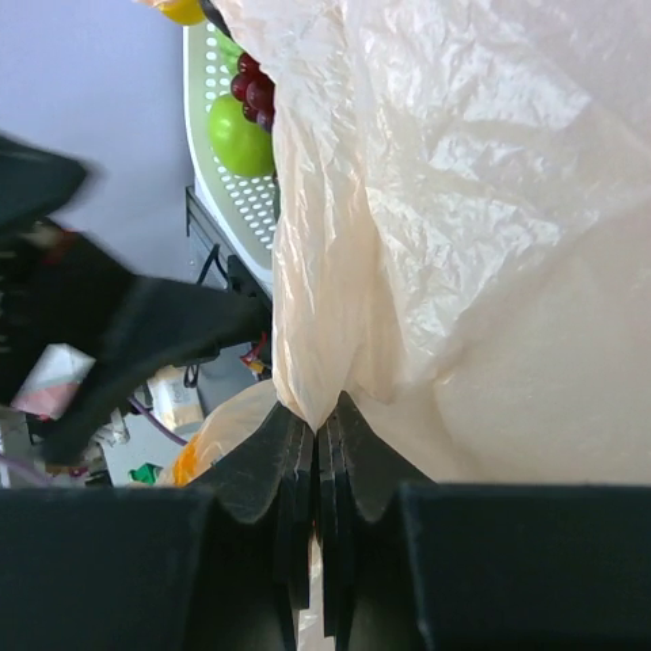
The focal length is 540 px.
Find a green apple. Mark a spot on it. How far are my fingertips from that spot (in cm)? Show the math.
Where the fingertips would meet: pixel (308, 391), depth: about 14.9 cm
Green apple: pixel (242, 143), depth: about 44.8 cm
Ahead = object depth - fingertip depth = 44.8 - 14.9 = 29.9 cm
Right of the fingertips: about -6.1 cm
Down from the fingertips: about -17.1 cm
Total distance = sqrt(ahead^2 + right^2 + down^2) = sqrt(29.9^2 + (-6.1)^2 + (-17.1)^2) = 35.0 cm
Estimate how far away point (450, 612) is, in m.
0.029
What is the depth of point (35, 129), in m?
0.703
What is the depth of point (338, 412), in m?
0.118
